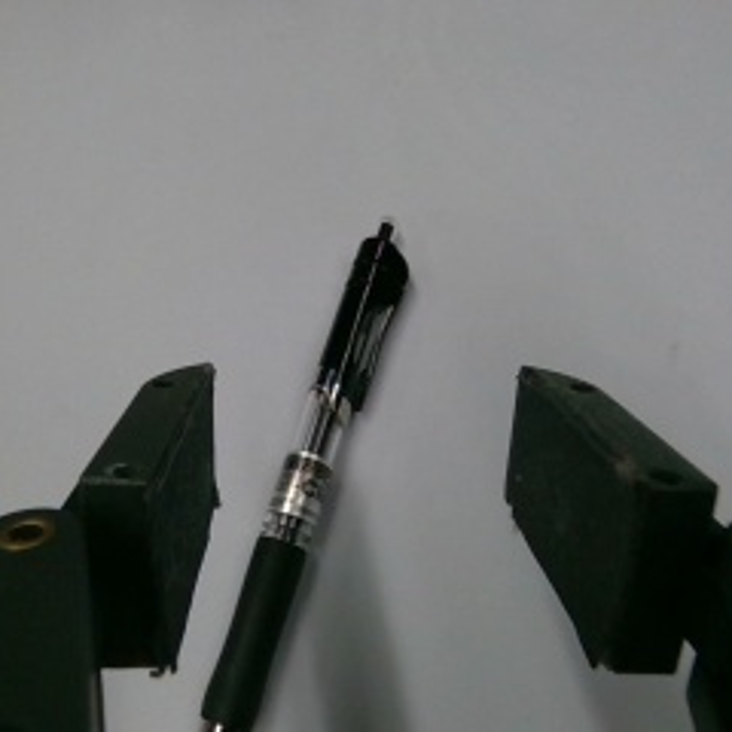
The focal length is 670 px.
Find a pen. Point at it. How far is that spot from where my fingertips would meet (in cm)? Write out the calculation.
Where the fingertips would meet: at (350, 404), depth ≈ 11.2 cm
Pen: at (376, 282), depth ≈ 17.7 cm
Ahead = object depth - fingertip depth = 17.7 - 11.2 = 6.5 cm
Right of the fingertips ≈ 1.2 cm
Down from the fingertips ≈ -2.9 cm
Distance = √(ahead² + right² + down²) = √(6.5² + 1.2² + (-2.9)²) = 7.2 cm
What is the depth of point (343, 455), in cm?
16.6
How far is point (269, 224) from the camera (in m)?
0.204
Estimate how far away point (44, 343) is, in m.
0.193
